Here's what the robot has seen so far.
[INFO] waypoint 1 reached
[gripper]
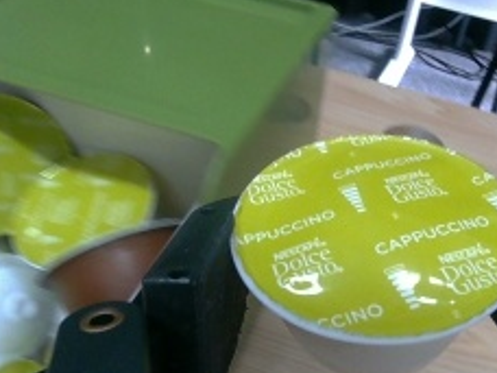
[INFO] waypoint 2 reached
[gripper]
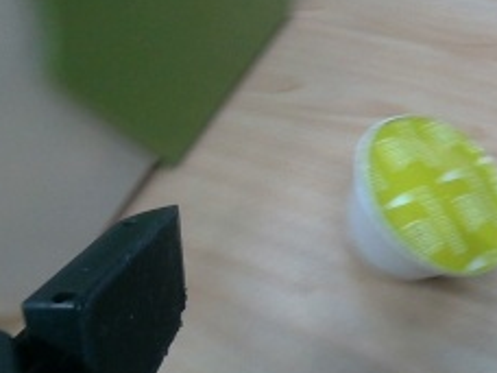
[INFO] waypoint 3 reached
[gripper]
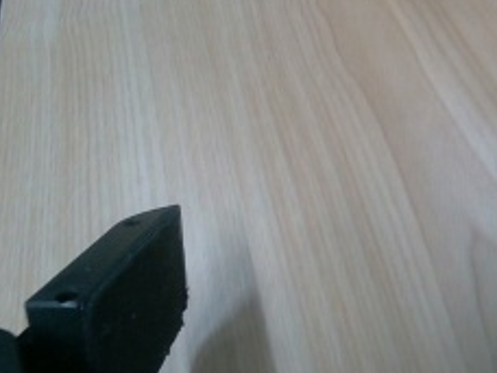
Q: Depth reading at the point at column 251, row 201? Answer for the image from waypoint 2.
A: 182 millimetres
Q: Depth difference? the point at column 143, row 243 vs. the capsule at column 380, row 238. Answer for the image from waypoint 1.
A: 77 millimetres
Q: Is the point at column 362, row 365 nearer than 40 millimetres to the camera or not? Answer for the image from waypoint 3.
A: no
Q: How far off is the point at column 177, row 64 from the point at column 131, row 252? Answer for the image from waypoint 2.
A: 120 millimetres
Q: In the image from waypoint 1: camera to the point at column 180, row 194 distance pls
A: 204 millimetres
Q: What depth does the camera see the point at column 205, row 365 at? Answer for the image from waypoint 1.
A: 71 millimetres
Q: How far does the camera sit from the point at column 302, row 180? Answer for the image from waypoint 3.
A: 128 millimetres
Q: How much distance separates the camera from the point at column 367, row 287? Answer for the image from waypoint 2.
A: 153 millimetres
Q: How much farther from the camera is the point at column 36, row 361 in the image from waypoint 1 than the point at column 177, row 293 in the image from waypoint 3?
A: 84 millimetres
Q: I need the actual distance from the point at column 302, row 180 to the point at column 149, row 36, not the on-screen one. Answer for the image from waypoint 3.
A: 86 millimetres
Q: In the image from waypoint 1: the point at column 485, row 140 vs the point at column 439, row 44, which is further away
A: the point at column 439, row 44
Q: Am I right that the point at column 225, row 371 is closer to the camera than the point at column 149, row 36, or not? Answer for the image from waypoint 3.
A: yes
